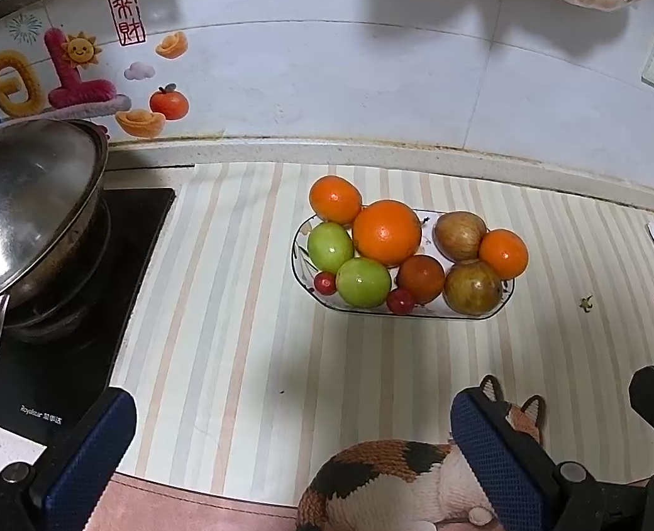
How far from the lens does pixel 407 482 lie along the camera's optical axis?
1.095 ft

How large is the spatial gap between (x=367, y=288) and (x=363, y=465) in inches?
7.13

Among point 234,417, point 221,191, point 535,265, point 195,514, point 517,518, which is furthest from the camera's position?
point 221,191

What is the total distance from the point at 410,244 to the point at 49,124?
1.561 feet

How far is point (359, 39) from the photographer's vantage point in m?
0.425

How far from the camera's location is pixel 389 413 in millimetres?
377

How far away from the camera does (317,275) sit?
42.6 centimetres

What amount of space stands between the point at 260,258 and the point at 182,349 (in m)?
0.151

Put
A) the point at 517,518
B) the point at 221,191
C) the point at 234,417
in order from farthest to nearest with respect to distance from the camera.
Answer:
1. the point at 221,191
2. the point at 234,417
3. the point at 517,518

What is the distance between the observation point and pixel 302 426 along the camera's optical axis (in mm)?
365

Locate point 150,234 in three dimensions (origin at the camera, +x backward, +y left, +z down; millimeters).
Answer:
(-499, 246, -45)

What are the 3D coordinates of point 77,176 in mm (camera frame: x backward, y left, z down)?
(-354, 273, -102)

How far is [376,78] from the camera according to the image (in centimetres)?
47.5

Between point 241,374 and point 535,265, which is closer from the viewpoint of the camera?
point 241,374

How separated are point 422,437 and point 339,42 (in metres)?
0.470

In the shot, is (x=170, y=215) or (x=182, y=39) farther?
(x=170, y=215)

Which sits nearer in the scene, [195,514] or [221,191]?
[195,514]

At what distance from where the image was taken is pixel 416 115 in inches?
20.43

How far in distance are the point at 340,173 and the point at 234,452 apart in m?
0.419

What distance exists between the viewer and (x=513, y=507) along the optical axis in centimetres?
7.1

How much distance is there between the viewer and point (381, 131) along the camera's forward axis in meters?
0.547

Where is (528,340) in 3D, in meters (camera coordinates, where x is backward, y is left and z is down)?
(-0.428, -0.252, 0.090)

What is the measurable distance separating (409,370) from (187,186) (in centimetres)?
40.4
